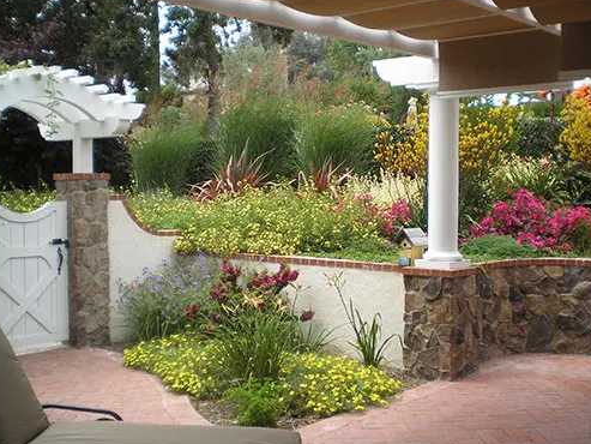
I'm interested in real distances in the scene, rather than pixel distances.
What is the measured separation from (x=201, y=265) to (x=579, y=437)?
4578 millimetres

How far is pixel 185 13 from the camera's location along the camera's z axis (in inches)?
844

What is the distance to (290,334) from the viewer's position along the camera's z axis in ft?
23.6

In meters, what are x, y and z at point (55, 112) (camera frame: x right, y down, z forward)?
(-2.67, -1.22, 8.45)

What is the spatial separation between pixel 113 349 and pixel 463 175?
4.64 meters

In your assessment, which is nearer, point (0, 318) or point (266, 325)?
point (266, 325)

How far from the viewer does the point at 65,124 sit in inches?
340

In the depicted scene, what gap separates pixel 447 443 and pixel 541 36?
311cm

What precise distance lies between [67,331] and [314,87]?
6.87 m

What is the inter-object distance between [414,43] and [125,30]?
52.5 feet

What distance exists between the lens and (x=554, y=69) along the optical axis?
18.8ft

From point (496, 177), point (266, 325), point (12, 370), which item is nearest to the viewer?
point (12, 370)

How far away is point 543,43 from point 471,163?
368cm

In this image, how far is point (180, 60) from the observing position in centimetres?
2242

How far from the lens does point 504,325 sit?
7.75 meters

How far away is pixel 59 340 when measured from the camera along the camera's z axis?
8.26 m

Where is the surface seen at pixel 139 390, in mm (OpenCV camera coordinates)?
(-1344, 1453, 6552)

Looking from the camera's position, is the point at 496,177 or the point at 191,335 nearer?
the point at 191,335

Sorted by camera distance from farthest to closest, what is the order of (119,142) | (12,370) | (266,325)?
(119,142), (266,325), (12,370)

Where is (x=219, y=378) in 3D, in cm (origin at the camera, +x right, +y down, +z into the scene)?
(-64, 133, 642)

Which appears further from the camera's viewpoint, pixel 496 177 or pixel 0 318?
pixel 496 177

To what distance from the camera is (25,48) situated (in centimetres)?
1613

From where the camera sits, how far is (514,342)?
783 cm
